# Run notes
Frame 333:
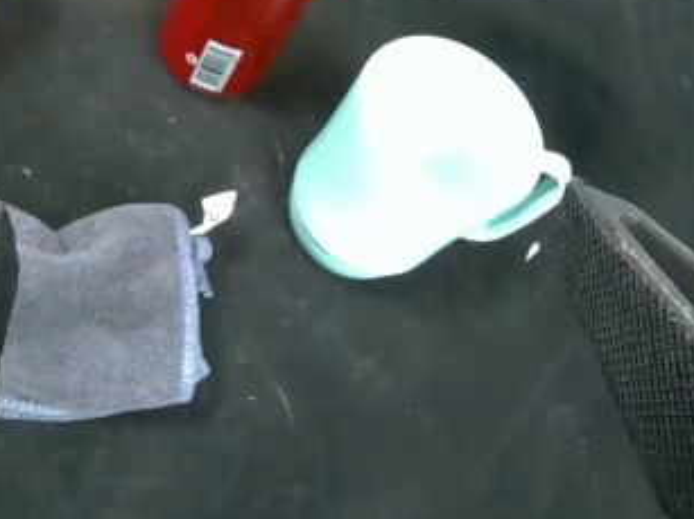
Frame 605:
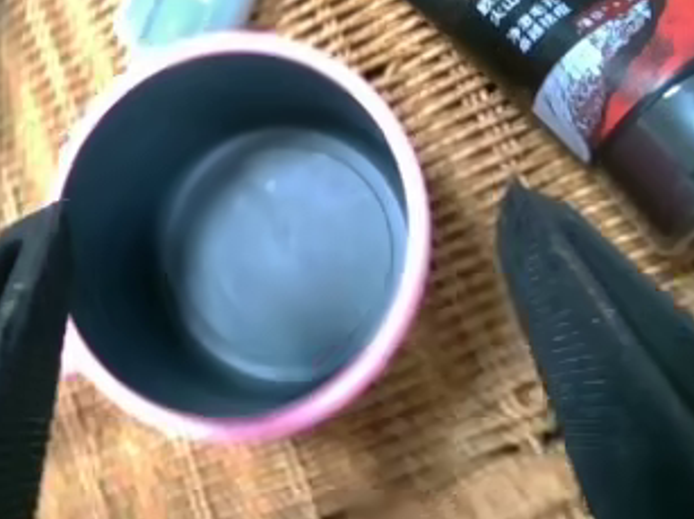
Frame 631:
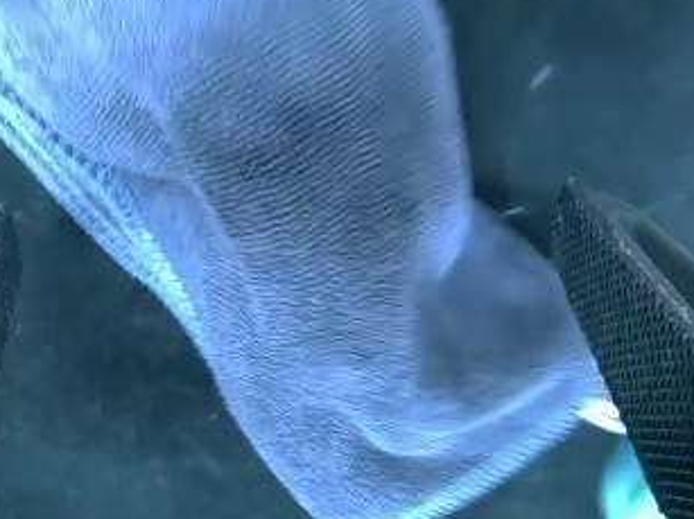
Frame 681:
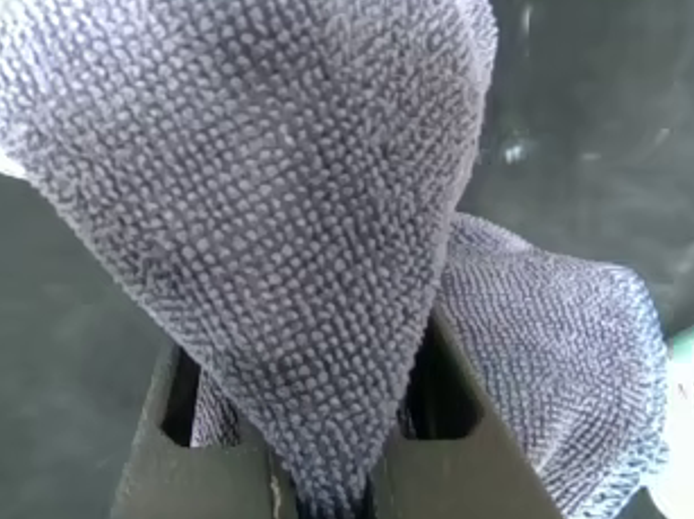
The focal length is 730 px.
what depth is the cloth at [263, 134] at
7.0 centimeters
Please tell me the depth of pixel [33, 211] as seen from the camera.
16.4 centimeters
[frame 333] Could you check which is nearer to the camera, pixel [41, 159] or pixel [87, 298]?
pixel [87, 298]
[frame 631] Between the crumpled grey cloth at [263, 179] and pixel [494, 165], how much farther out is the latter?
6.5 centimeters
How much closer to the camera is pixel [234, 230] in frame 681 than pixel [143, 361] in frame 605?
8.9 centimeters
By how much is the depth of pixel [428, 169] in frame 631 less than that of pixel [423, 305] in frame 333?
23.2 centimeters
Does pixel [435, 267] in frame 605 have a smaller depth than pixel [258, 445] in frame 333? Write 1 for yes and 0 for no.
1
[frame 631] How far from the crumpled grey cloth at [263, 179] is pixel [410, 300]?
3.6 centimeters
